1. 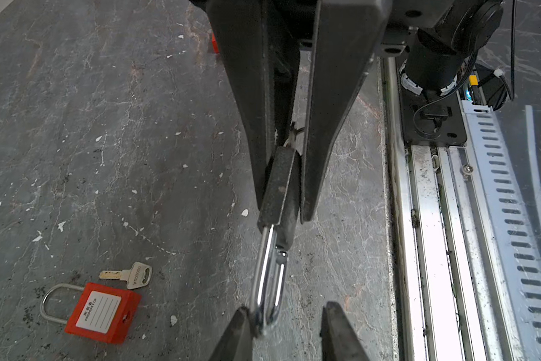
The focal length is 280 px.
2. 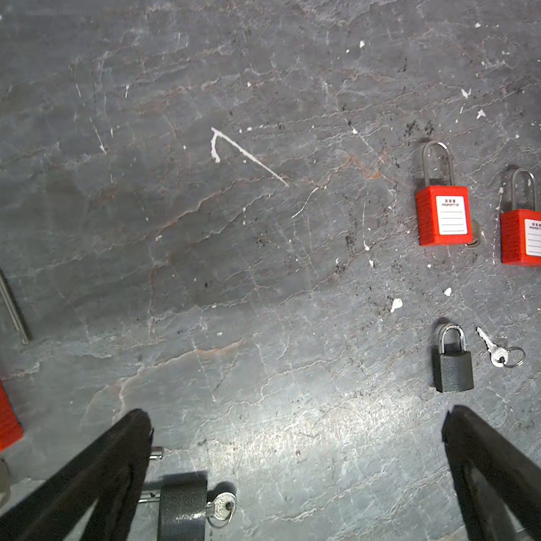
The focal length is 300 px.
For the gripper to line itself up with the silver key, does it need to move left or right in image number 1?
Left.
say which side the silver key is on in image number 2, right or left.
Right.
